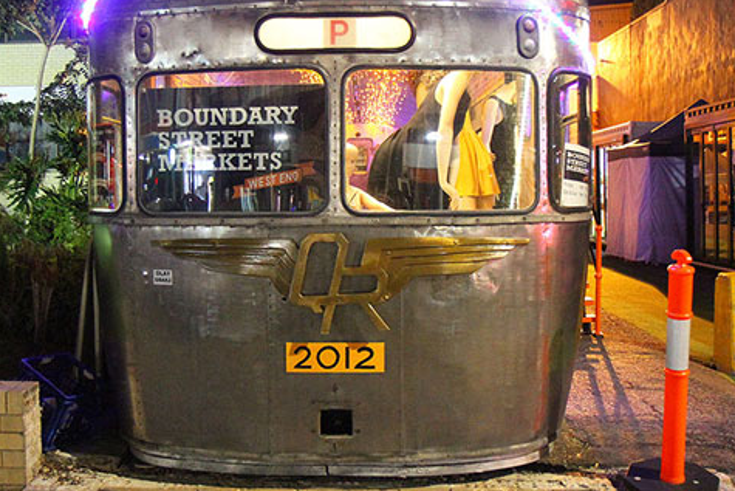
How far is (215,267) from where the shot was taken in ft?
15.0

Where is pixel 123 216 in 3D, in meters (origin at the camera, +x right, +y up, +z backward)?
(-1.27, 0.15, -4.71)

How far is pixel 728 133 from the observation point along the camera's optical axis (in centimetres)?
1427

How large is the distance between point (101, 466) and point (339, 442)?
1467mm

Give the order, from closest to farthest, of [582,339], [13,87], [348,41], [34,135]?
1. [348,41]
2. [582,339]
3. [34,135]
4. [13,87]

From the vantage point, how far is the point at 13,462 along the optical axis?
4788 millimetres

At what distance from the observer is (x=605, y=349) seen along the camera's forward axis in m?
8.89

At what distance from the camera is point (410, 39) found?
176 inches

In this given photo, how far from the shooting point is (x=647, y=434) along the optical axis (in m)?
6.10

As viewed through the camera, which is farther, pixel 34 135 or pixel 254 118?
pixel 34 135

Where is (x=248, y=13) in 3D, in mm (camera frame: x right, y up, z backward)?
(-593, 1155, -4476)

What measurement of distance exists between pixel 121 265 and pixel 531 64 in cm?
235

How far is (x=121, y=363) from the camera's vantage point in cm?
486

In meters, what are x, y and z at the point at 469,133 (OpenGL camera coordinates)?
(0.51, 0.56, -4.58)

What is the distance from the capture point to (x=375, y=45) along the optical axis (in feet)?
14.7

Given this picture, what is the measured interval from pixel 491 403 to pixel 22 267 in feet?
17.1

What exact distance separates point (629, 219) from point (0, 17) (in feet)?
40.9

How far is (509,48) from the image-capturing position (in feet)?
15.0

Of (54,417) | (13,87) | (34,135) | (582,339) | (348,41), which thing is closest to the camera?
(348,41)

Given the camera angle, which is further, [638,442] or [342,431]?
[638,442]

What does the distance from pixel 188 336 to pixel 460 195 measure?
1547mm

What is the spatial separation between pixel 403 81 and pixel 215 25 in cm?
98
